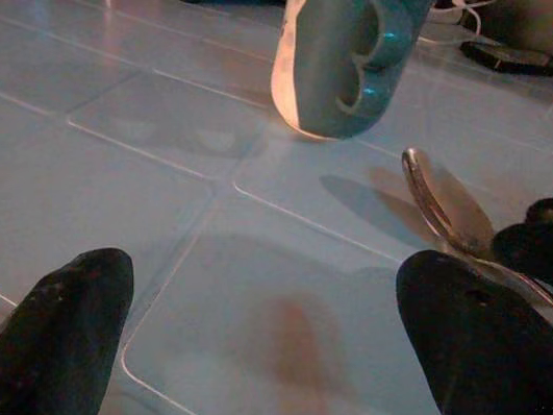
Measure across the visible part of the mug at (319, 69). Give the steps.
True size ~ 7.0 cm
Endpoints: (273, 69), (403, 69)
Apparent size = 403 - 273 = 130 px
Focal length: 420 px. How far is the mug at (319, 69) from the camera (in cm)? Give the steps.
Distance = focal length * true size / apparent size = 420 * 7.0 / 130 = 22.6 cm
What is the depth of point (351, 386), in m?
0.124
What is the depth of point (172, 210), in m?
0.174
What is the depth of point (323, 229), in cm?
18.1
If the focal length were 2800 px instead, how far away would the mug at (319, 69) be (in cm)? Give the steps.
Distance = focal length * true size / apparent size = 2800 * 7.0 / 130 = 150.8 cm
